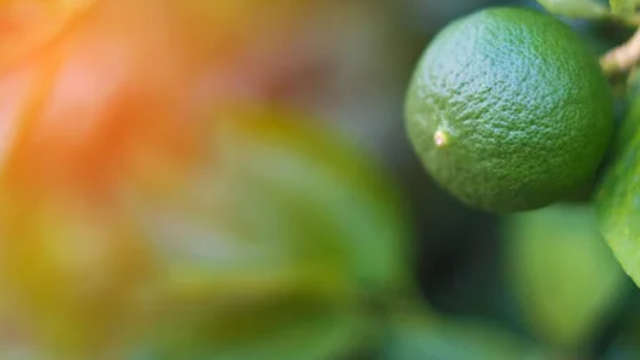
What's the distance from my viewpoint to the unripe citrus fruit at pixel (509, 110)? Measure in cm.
29.5
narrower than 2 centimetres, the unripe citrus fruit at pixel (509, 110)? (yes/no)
No.
